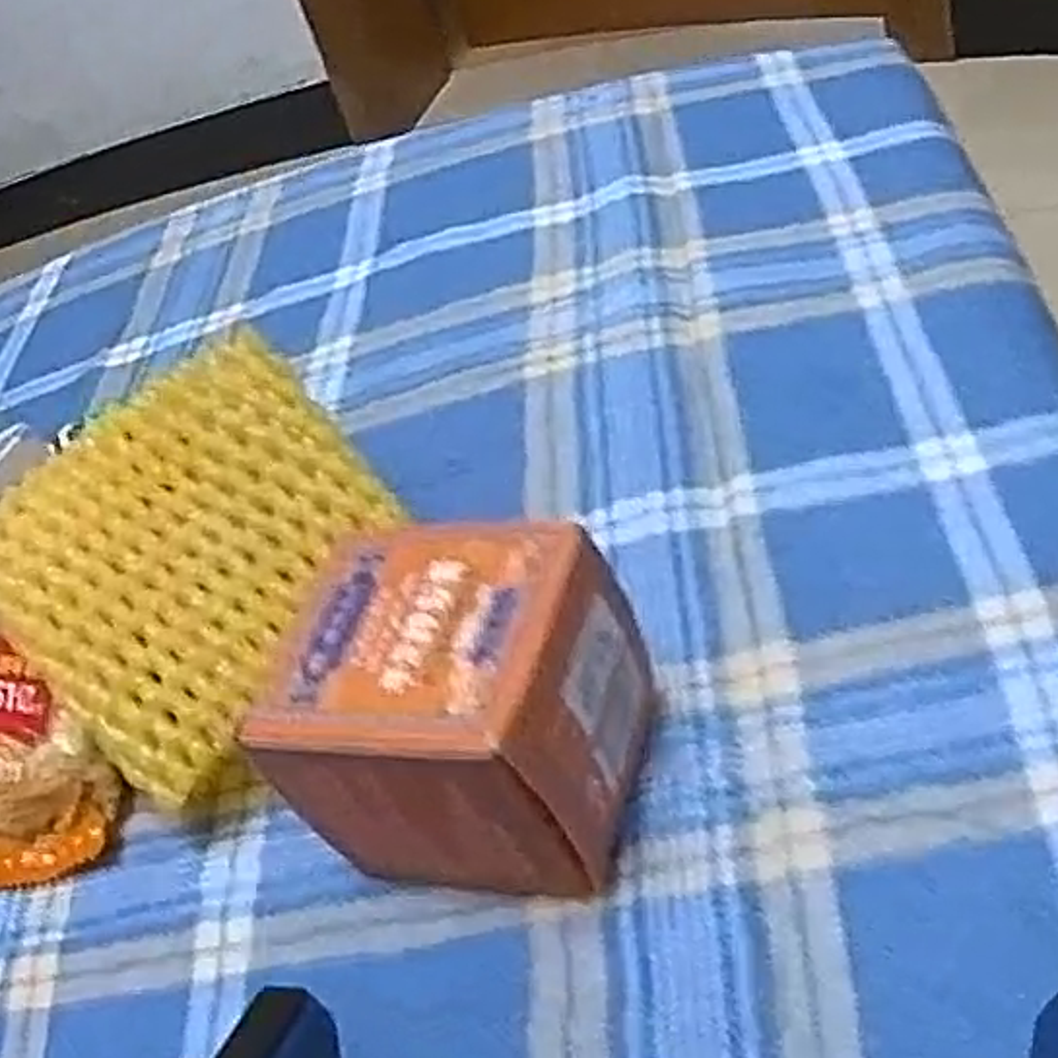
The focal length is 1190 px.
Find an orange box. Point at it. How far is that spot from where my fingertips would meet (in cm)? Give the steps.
Where the fingertips would meet: at (690, 1022), depth ≈ 12.9 cm
Orange box: at (455, 707), depth ≈ 16.7 cm
Forward = object depth − fingertip depth = 16.7 − 12.9 = 3.8 cm
Right of the fingertips ≈ -3.3 cm
Down from the fingertips ≈ -3.5 cm
Distance = √(forward² + right² + down²) = √(3.8² + (-3.3)² + (-3.5)²) = 6.1 cm
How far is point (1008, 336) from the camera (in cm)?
26.2
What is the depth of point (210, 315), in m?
0.365
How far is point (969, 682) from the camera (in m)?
0.205
